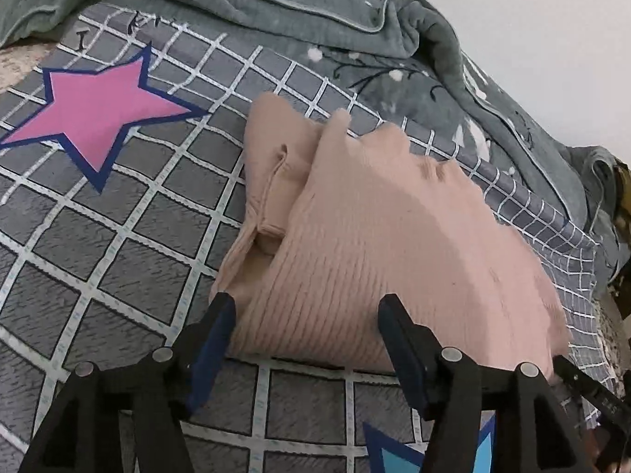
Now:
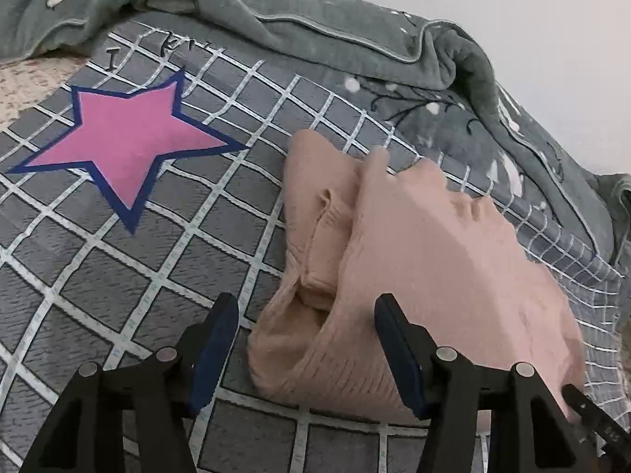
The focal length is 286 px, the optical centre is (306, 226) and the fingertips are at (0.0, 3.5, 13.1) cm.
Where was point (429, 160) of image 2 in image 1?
[393, 124]
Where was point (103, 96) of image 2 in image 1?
[74, 75]
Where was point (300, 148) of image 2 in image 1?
[259, 111]
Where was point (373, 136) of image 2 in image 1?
[335, 101]
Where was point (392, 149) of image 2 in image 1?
[355, 114]
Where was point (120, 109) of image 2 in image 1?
[89, 85]
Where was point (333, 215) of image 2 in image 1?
[289, 168]
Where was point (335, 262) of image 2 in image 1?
[291, 208]
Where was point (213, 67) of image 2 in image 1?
[178, 41]
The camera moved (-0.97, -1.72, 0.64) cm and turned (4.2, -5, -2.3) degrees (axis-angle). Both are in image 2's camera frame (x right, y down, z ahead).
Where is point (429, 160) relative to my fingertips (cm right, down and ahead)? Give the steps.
Match in image 1: (393, 124)
Lens distortion: too large to triangulate
Estimated depth ≈ 30.8 cm
Right of the camera ≈ 14.5 cm
Down from the camera ≈ -7.9 cm
Offset = (right, down, depth) - fingertips = (14.5, -7.9, 30.8) - (0.0, 3.5, 13.1) = (14.5, -11.4, 17.7) cm
Between the fingers? no
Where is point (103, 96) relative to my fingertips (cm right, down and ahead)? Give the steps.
Match in image 1: (74, 75)
Lens distortion: too large to triangulate
Estimated depth ≈ 18.9 cm
Right of the camera ≈ -18.4 cm
Down from the camera ≈ -11.8 cm
Offset = (right, down, depth) - fingertips = (-18.4, -11.8, 18.9) - (0.0, 3.5, 13.1) = (-18.4, -15.3, 5.8) cm
Between the fingers? no
